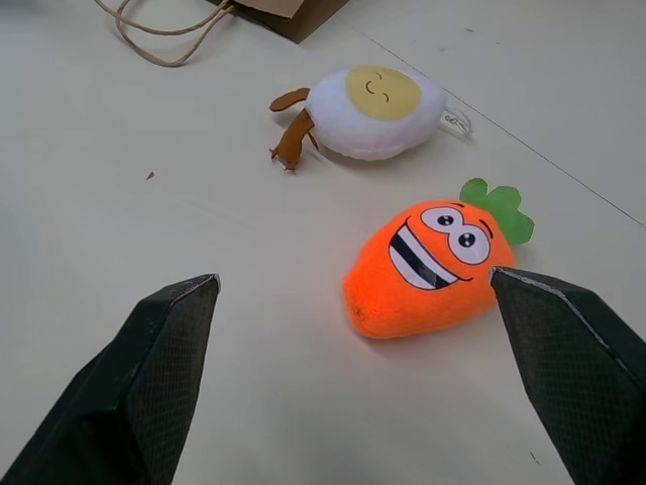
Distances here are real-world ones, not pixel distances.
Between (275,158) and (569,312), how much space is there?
0.217 metres

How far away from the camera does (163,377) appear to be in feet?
0.223

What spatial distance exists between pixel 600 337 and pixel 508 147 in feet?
0.848

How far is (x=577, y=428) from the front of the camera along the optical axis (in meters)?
0.069

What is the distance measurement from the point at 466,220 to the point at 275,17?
0.811 ft

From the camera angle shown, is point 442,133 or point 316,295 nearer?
point 316,295

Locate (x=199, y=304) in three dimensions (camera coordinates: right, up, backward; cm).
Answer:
(-2.6, -1.4, -8.9)

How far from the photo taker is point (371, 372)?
19.4 cm

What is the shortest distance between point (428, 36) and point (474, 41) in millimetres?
42

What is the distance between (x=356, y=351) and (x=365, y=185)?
11.1 cm

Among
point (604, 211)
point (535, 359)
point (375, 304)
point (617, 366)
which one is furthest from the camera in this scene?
point (604, 211)

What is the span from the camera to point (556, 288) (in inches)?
3.05

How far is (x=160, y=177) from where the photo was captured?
24.5cm

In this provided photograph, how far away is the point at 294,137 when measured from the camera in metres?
0.244

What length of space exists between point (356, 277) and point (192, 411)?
0.408ft

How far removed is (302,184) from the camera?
25.7 cm

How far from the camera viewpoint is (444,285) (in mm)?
186

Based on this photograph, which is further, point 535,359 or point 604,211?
point 604,211

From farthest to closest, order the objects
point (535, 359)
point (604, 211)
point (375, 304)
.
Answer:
point (604, 211)
point (375, 304)
point (535, 359)

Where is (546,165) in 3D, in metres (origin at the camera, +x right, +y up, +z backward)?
(0.166, 0.056, -0.287)

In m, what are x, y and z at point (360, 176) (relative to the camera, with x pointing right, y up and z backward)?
(0.029, 0.044, -0.266)

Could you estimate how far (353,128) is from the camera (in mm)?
234

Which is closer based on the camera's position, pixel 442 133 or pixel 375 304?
pixel 375 304
